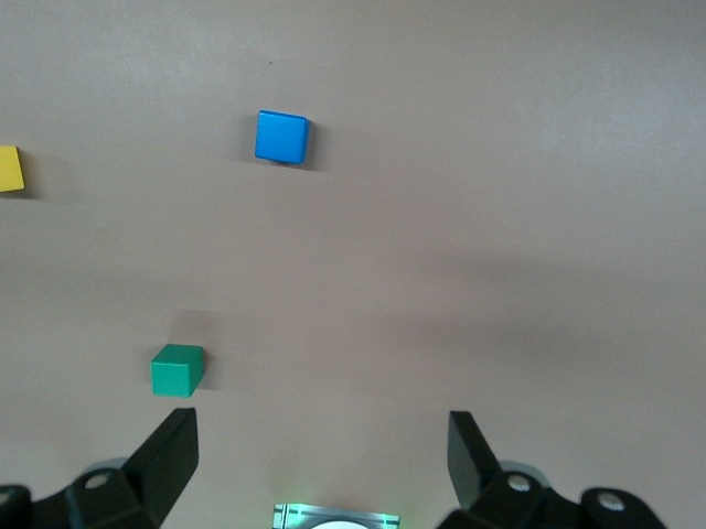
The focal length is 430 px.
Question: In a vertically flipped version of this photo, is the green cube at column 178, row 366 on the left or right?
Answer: left

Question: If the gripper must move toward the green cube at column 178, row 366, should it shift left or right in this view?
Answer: left

